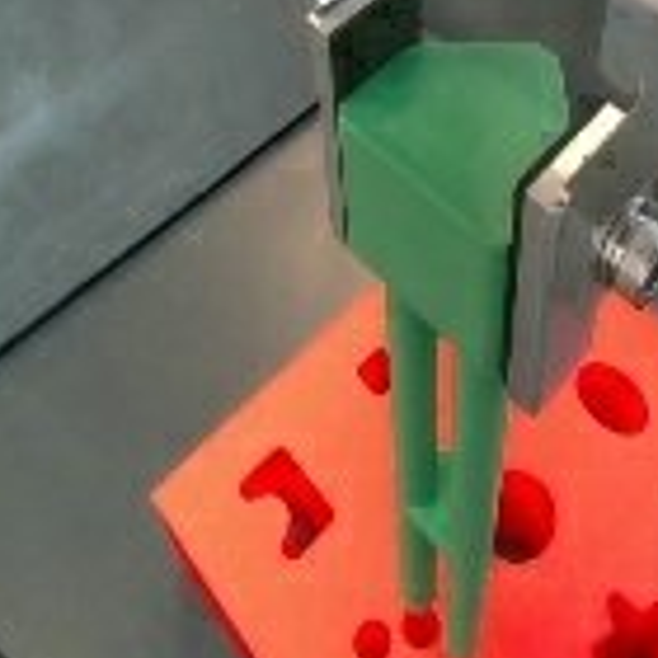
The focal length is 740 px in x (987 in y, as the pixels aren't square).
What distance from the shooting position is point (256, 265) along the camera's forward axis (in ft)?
1.527

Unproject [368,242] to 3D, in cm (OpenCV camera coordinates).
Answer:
(0.8, -1.2, 14.3)

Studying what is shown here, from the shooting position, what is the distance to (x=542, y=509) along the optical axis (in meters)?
0.316

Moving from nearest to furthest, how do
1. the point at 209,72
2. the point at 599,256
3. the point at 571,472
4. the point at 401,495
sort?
the point at 599,256
the point at 401,495
the point at 571,472
the point at 209,72

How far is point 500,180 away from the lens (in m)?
0.122

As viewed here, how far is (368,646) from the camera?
294mm

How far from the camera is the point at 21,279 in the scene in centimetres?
45.7

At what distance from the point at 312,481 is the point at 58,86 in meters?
0.267

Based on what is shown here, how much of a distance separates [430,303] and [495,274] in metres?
0.019

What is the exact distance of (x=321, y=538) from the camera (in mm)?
311

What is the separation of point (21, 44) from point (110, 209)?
0.085 meters

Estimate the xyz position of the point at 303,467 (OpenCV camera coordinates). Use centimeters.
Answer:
(-1.1, 4.7, 33.0)

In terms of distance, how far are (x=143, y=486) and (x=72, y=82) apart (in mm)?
202

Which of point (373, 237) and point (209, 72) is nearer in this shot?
point (373, 237)

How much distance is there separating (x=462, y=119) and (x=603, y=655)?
218 mm

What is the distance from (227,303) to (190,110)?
110 mm

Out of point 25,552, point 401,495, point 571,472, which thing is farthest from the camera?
point 25,552

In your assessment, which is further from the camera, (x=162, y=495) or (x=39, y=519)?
(x=39, y=519)

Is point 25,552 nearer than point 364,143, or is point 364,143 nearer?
point 364,143

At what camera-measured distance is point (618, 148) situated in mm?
108

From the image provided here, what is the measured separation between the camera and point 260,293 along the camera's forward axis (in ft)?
1.486

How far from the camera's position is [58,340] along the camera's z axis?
1.489ft

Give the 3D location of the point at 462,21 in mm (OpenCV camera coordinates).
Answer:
(100, -169, 549)
